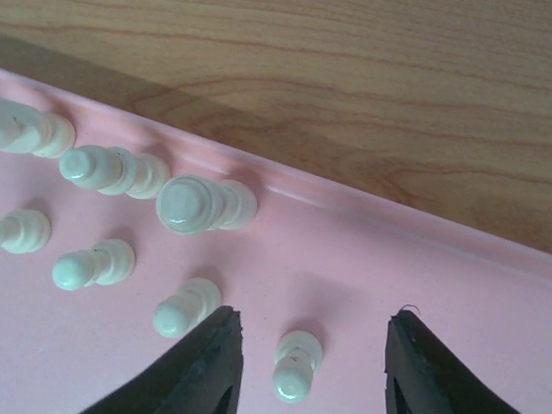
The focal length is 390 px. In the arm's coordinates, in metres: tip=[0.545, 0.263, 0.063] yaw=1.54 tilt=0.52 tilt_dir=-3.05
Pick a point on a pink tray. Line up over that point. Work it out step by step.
Pink tray: at (331, 256)
Where the gripper would land: (327, 295)
Offset right in the picture ≈ 0.002 m
Offset up in the picture ≈ 0.013 m
Picture right, in the arm's axes = (cos(yaw), sin(yaw)) = (cos(1.54), sin(1.54)) = (0.031, 1.000)
Picture up, in the arm's axes = (-sin(yaw), cos(yaw)) = (-1.000, 0.031)
Move = offset right · picture right + offset up · picture up = 0.002 · (0.031, 1.000) + 0.013 · (-1.000, 0.031) = (-0.013, 0.002) m
New position = tip + move = (0.545, 0.263) + (-0.013, 0.002) = (0.532, 0.265) m
Distance to move = √((-0.013)² + 0.002²) = 0.013 m
Lined up already (within 0.02 m)? 0.013 < 0.02, so yes
